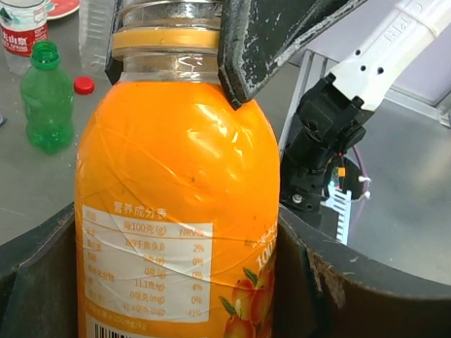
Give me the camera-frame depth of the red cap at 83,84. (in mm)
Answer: 592 mm
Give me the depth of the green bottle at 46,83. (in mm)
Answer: 424 mm
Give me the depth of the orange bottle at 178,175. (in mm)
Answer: 90 mm
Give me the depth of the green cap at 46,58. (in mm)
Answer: 409 mm
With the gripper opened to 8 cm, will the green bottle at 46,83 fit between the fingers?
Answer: yes
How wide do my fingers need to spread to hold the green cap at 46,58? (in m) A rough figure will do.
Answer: 0.03 m
